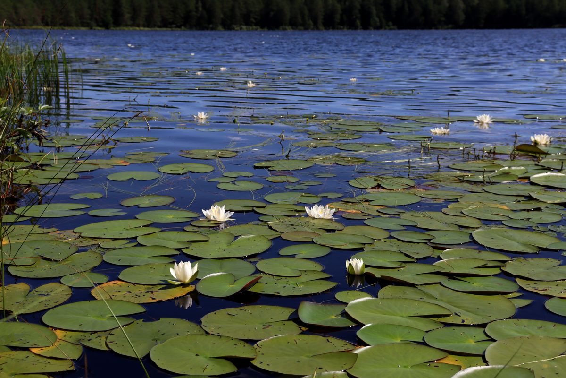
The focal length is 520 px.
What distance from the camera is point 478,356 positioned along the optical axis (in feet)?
5.34

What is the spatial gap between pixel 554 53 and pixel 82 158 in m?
22.4

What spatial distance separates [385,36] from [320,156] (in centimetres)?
4196

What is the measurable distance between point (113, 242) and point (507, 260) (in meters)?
1.87

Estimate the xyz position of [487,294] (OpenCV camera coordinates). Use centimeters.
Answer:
(82, 42, 206)

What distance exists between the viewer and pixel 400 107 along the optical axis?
761cm

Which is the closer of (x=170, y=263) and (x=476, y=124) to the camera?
(x=170, y=263)

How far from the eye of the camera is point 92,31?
168ft

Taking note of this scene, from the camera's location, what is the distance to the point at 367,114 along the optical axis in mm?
6832

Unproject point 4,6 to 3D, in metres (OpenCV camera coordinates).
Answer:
(-8.83, -5.77, 16.42)

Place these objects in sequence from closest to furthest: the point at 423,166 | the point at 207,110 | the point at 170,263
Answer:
the point at 170,263 < the point at 423,166 < the point at 207,110

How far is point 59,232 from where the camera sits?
266 cm

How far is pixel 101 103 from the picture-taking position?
7.69m

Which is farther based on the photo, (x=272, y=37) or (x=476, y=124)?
(x=272, y=37)

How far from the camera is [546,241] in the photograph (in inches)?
101

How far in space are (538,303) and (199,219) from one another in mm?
1731

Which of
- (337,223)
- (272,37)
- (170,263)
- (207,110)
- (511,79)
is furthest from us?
(272,37)

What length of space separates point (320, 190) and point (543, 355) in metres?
2.05

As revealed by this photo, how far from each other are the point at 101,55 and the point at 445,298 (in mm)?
20231

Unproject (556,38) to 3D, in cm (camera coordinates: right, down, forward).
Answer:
(1886, -1035, 3566)

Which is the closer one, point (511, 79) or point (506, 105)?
point (506, 105)

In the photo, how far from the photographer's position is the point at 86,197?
3.26 m

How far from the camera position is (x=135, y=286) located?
6.88 feet
